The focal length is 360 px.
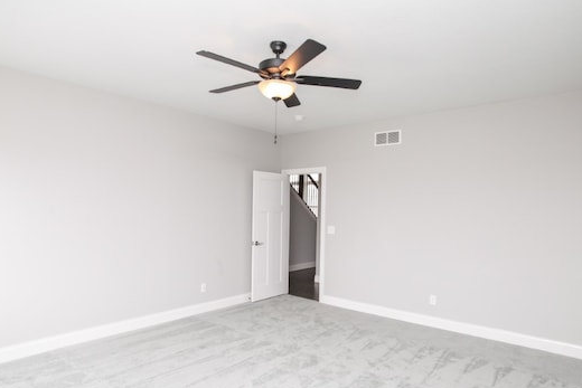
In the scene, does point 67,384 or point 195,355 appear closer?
point 67,384

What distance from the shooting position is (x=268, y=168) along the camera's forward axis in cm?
611

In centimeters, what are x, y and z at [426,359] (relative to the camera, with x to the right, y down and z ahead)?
(133, 162, 345)

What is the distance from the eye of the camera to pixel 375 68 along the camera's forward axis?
3263 mm

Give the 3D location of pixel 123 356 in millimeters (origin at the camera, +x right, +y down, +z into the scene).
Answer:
(-1619, 1576, 3490)

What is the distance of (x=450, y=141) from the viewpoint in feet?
14.7

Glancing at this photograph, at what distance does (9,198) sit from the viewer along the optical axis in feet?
11.3

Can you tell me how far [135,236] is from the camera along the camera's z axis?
14.4 feet

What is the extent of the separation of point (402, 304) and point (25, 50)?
484 centimetres

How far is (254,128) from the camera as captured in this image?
5797 millimetres

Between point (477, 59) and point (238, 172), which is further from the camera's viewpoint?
point (238, 172)

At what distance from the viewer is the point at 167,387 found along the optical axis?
9.43ft

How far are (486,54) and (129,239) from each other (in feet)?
13.4

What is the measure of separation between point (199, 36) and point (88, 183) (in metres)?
2.21

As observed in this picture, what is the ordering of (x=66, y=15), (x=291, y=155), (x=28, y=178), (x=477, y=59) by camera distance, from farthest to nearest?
1. (x=291, y=155)
2. (x=28, y=178)
3. (x=477, y=59)
4. (x=66, y=15)

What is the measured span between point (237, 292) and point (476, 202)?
3.53 meters

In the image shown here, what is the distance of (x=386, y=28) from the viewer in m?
2.57

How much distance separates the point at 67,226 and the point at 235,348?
2.16 m

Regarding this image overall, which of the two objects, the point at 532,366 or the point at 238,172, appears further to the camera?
the point at 238,172

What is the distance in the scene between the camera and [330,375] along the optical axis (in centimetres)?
310

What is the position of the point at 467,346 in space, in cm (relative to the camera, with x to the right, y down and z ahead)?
(190, 164, 382)

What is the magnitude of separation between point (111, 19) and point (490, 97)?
3691 millimetres

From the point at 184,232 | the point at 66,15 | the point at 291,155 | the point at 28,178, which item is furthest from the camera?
the point at 291,155
